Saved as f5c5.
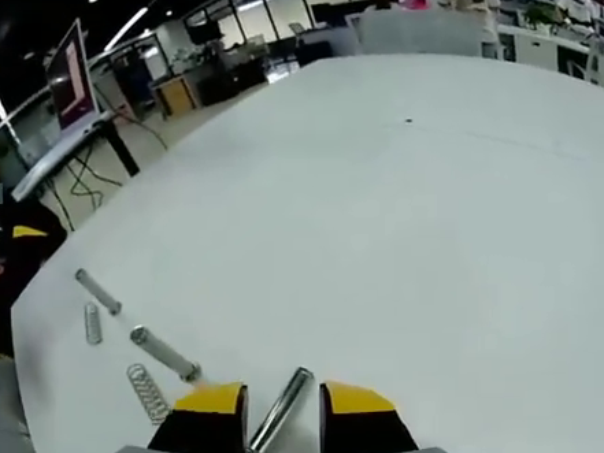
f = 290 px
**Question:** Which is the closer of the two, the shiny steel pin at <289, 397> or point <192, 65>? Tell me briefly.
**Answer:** The shiny steel pin at <289, 397> is closest.

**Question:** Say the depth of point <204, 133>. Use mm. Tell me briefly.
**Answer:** Estimated at 606 mm.

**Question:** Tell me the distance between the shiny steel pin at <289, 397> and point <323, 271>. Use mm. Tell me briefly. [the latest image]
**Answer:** Around 97 mm.

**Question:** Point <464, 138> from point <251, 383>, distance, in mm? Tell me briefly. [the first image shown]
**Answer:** Looks like 351 mm.

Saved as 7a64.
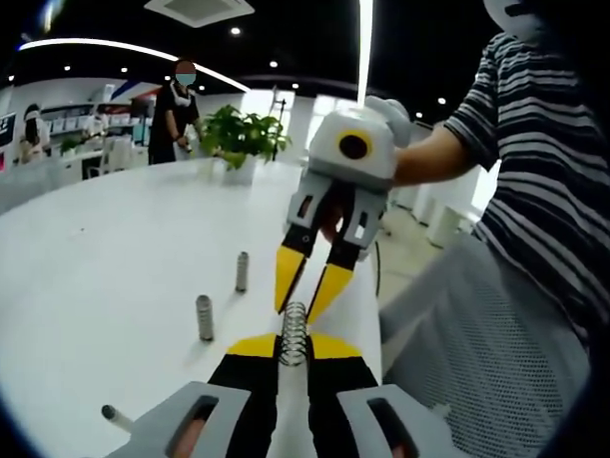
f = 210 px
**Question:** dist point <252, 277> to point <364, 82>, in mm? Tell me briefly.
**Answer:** 4377 mm or so.

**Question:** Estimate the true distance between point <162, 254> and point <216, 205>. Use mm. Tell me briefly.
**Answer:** 284 mm

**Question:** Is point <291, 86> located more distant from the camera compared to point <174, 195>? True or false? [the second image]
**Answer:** True.

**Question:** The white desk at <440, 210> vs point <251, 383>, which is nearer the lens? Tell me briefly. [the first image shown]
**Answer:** Point <251, 383> is nearer.

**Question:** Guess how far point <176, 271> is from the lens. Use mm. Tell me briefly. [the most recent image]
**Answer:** Close to 264 mm.

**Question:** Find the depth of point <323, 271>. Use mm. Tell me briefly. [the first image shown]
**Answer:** Estimated at 213 mm.

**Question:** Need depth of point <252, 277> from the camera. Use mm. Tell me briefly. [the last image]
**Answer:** Around 299 mm.

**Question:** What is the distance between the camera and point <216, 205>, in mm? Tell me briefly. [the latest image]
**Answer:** Roughly 553 mm.

